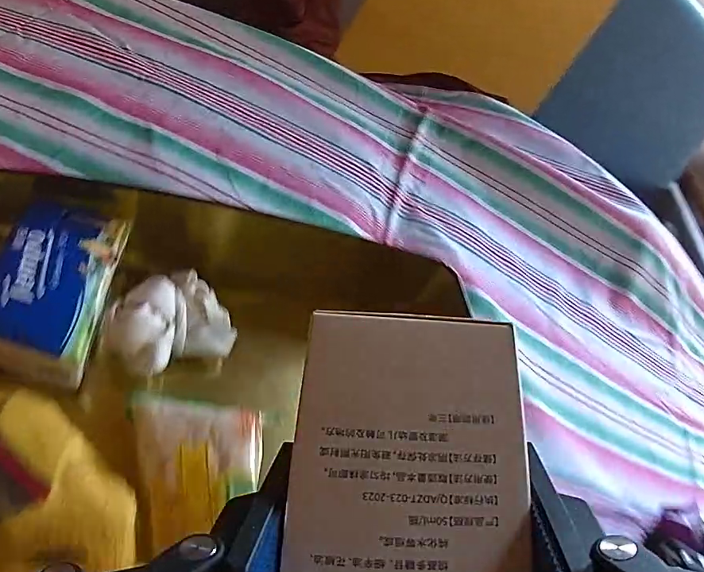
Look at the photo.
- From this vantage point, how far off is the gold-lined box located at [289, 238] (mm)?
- Approximately 226 mm.
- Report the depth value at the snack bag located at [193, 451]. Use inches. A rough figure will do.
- 6 in or so.
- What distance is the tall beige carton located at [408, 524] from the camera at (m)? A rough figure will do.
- The camera is 0.09 m from the tall beige carton located at [408, 524].
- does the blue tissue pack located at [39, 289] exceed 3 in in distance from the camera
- yes
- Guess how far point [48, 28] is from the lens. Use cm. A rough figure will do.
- Somewhere near 30 cm.
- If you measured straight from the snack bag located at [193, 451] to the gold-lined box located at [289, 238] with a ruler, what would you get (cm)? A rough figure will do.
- About 11 cm, straight-line.
